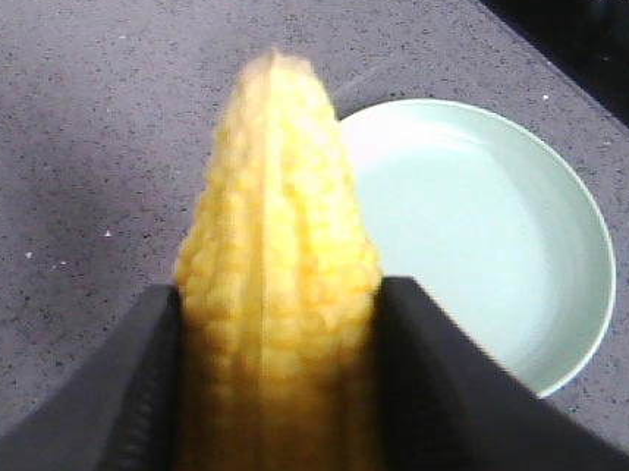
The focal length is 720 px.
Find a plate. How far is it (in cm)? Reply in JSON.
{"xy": [475, 212], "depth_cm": 46.2}
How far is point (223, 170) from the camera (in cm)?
11.3
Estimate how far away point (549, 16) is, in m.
0.555
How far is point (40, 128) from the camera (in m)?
0.485
